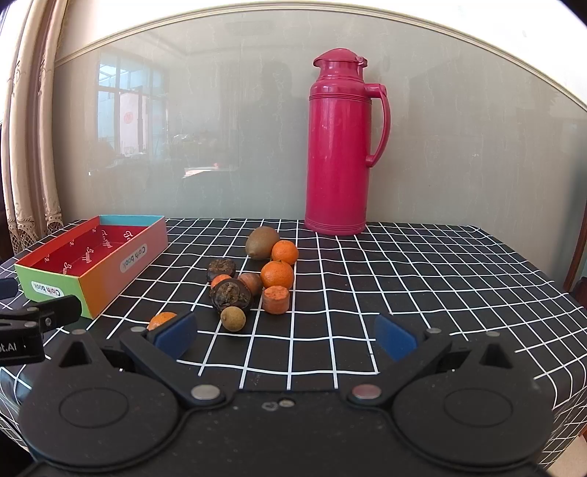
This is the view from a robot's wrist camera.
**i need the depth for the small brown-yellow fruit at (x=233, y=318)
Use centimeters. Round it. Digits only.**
26

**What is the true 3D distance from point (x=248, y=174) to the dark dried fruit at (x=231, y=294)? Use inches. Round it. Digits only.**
16

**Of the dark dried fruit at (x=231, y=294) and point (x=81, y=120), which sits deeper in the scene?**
point (x=81, y=120)

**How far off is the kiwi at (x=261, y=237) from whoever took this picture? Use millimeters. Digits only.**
412

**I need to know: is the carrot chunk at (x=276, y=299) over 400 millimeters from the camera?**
no

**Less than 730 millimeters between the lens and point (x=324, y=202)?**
yes

